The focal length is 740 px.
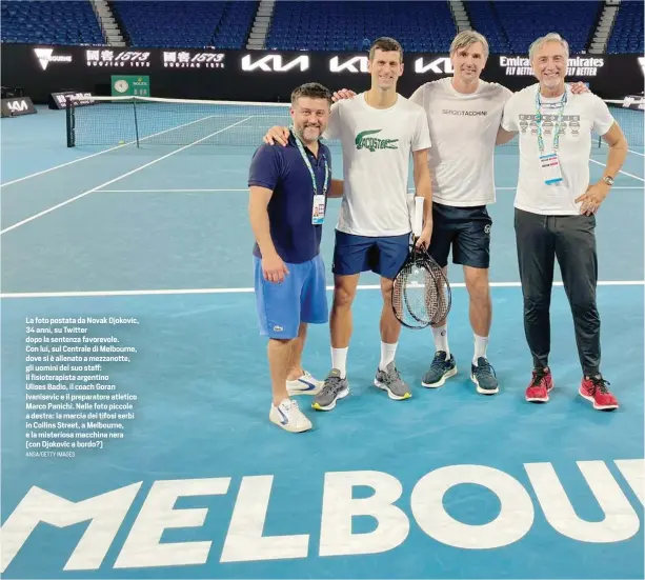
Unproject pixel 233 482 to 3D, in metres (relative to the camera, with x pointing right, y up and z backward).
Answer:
(-0.44, -0.94, -3.64)

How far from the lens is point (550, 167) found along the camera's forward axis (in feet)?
14.0

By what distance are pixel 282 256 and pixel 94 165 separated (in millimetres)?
10381

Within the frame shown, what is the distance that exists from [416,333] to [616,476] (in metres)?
2.25

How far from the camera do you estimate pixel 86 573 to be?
3.00m

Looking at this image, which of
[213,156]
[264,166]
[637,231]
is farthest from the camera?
[213,156]

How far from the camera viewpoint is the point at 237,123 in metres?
22.2

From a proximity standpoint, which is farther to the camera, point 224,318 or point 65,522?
point 224,318

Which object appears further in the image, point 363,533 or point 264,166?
point 264,166

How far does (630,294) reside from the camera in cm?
638

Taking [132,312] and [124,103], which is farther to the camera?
[124,103]

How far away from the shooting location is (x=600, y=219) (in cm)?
927

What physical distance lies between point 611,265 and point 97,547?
573cm

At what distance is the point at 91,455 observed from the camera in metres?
3.93

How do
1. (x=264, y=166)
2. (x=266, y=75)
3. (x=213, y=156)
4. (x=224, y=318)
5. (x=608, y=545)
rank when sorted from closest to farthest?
(x=608, y=545)
(x=264, y=166)
(x=224, y=318)
(x=213, y=156)
(x=266, y=75)

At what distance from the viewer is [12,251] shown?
7.76 meters

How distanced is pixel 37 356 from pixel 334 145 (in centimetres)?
1275

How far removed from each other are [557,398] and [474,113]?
5.95 ft

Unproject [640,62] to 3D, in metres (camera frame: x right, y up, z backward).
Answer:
(11.95, 8.55, -27.92)

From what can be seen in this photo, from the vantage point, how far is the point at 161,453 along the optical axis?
3.93 meters

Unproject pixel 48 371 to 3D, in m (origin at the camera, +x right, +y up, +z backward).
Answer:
(-1.82, -0.54, -4.95)

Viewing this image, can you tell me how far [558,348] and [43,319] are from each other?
155 inches

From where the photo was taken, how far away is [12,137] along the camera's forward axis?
18.0 meters
